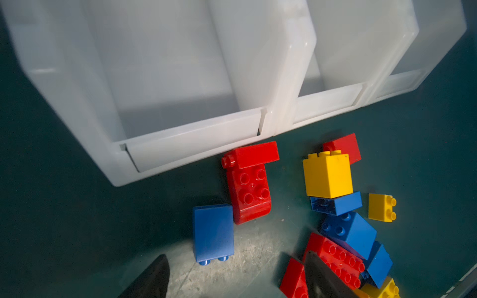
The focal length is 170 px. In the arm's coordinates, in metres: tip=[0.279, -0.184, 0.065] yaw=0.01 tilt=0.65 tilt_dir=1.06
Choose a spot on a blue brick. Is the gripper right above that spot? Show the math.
Blue brick: pixel (212, 218)
Where the gripper would land: (215, 232)
Offset right in the image ≈ -0.002 m
Offset up in the image ≈ 0.011 m
Image right, in the arm's axes = (cos(yaw), sin(yaw)) = (cos(0.01), sin(0.01)) = (1.000, 0.010)
Image up, in the arm's axes = (-sin(yaw), cos(yaw)) = (-0.010, 1.000)
Move = offset right × image right + offset up × image up = -0.002 × (1.000, 0.010) + 0.011 × (-0.010, 1.000) = (-0.002, 0.011) m
New position = tip + move = (0.279, -0.184) + (-0.002, 0.011) = (0.277, -0.173) m
Distance to move = √((-0.002)² + 0.011²) = 0.011 m
Lined up (within 0.02 m)? 0.011 < 0.02, so yes
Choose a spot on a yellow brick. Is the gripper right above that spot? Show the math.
Yellow brick: pixel (327, 170)
Where the gripper would land: (215, 232)
Offset right in the image ≈ 0.106 m
Offset up in the image ≈ 0.047 m
Image right, in the arm's axes = (cos(yaw), sin(yaw)) = (cos(0.01), sin(0.01)) = (1.000, 0.010)
Image up, in the arm's axes = (-sin(yaw), cos(yaw)) = (-0.010, 1.000)
Move = offset right × image right + offset up × image up = 0.106 × (1.000, 0.010) + 0.047 × (-0.010, 1.000) = (0.106, 0.048) m
New position = tip + move = (0.279, -0.184) + (0.106, 0.048) = (0.385, -0.136) m
Distance to move = √(0.106² + 0.048²) = 0.116 m
Lined up (within 0.02 m)? 0.116 ≥ 0.02, so no
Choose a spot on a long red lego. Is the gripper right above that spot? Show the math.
Long red lego: pixel (346, 265)
Where the gripper would land: (215, 232)
Offset right in the image ≈ 0.144 m
Offset up in the image ≈ -0.046 m
Image right, in the arm's axes = (cos(yaw), sin(yaw)) = (cos(0.01), sin(0.01)) = (1.000, 0.010)
Image up, in the arm's axes = (-sin(yaw), cos(yaw)) = (-0.010, 1.000)
Move = offset right × image right + offset up × image up = 0.144 × (1.000, 0.010) + (-0.046) × (-0.010, 1.000) = (0.144, -0.045) m
New position = tip + move = (0.279, -0.184) + (0.144, -0.045) = (0.423, -0.229) m
Distance to move = √(0.144² + (-0.045)²) = 0.151 m
Lined up (within 0.02 m)? 0.151 ≥ 0.02, so no
